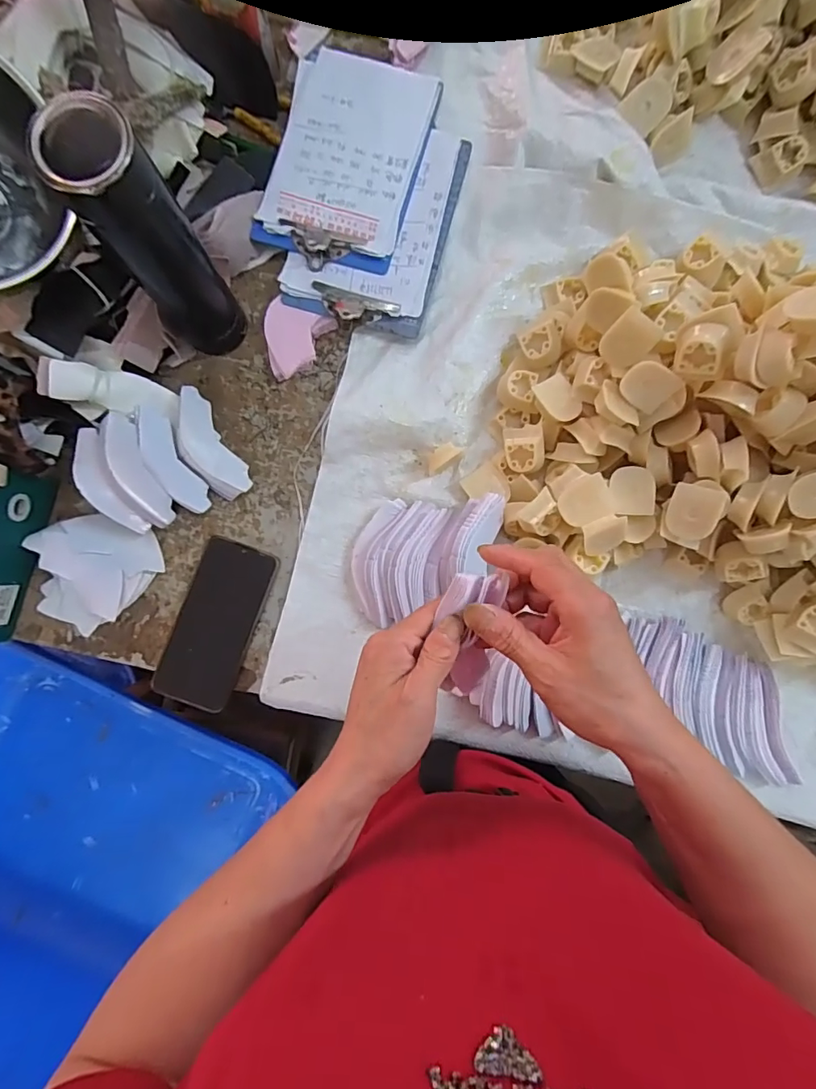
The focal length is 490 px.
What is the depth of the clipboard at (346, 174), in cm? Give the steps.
Endpoints: (375, 60), (319, 250)
Physical size ≈ 20.8 cm
Size in pixels = √((375 - 319)² + (250 - 60)²) = 198 px
Distance from the camera = focal length × physical size / size in pixels = 490 × 20.8 / 198 = 51.5 cm
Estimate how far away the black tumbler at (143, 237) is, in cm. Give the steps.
Endpoints: (44, 105), (242, 343)
Physical size ≈ 25.3 cm
Size in pixels = √((242 - 44)² + (343 - 105)²) = 310 px
Distance from the camera = focal length × physical size / size in pixels = 490 × 25.3 / 310 = 40.0 cm
